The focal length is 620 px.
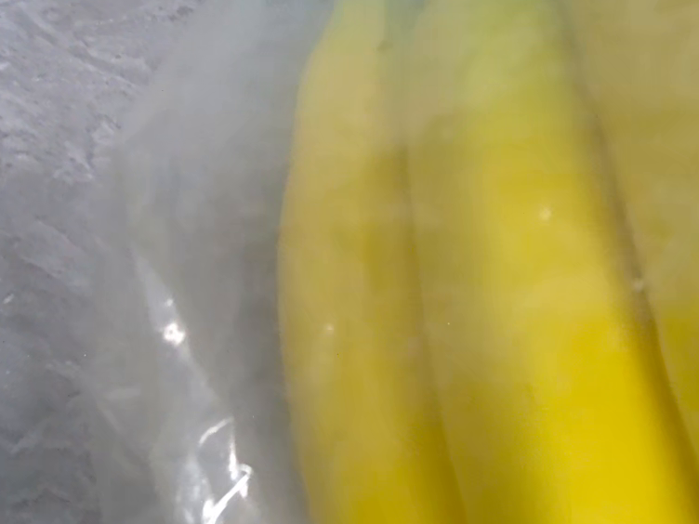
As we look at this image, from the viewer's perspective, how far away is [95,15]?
0.421 feet

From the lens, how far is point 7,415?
106 mm

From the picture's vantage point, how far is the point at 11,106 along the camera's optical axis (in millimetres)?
118

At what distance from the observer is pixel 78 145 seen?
0.121 metres

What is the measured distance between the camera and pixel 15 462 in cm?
10.5

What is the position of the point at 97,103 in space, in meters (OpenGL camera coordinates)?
(-0.052, 0.030, -0.125)

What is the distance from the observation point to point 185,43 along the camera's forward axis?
13.5cm

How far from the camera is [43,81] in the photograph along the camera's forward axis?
0.398ft

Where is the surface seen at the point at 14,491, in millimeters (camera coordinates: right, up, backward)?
(-60, -38, -104)

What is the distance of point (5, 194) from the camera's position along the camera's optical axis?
0.114 meters

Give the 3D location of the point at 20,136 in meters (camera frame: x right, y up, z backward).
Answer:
(-0.065, 0.023, -0.117)

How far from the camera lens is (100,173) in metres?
0.122
